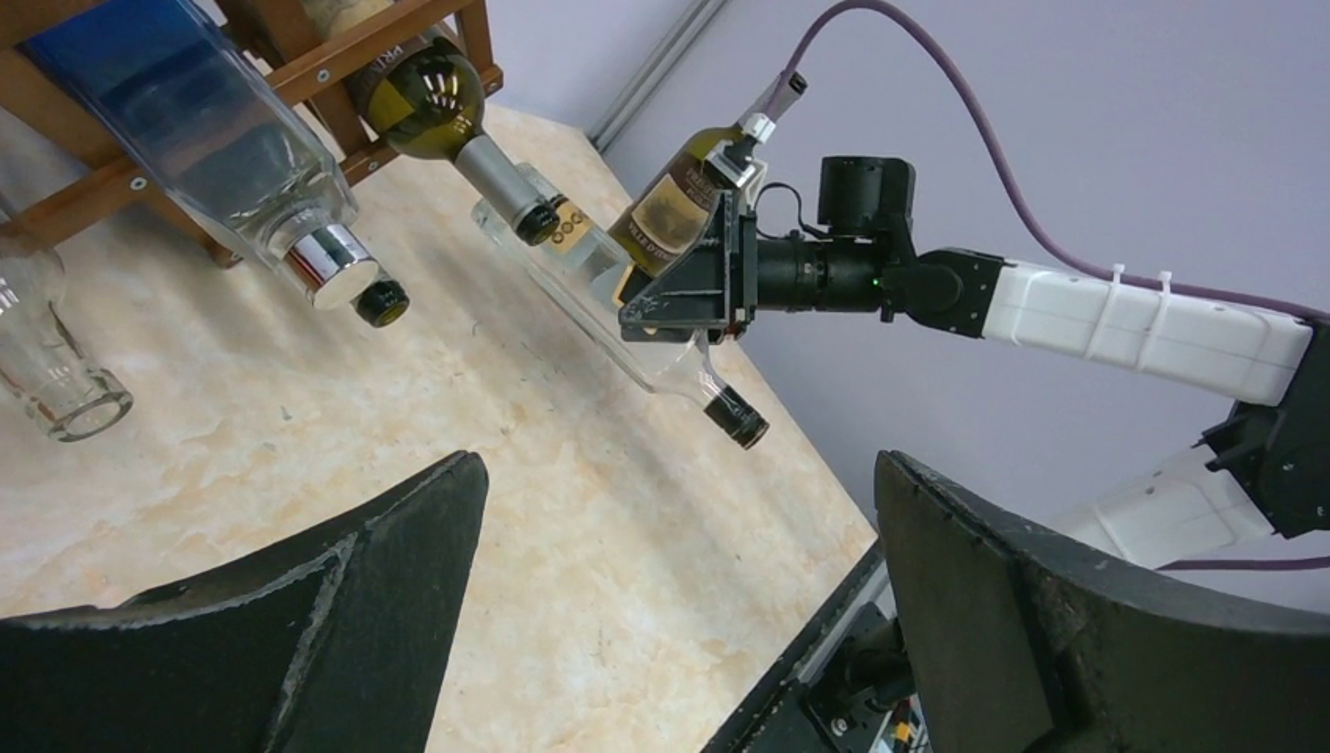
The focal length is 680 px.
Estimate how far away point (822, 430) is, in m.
0.940
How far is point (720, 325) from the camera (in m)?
0.494
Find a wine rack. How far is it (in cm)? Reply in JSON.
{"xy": [297, 79], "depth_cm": 34.7}
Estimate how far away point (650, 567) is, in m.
0.533
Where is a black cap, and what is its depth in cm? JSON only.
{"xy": [736, 416], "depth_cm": 52.1}
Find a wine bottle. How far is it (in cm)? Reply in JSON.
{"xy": [417, 93], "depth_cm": 40.5}
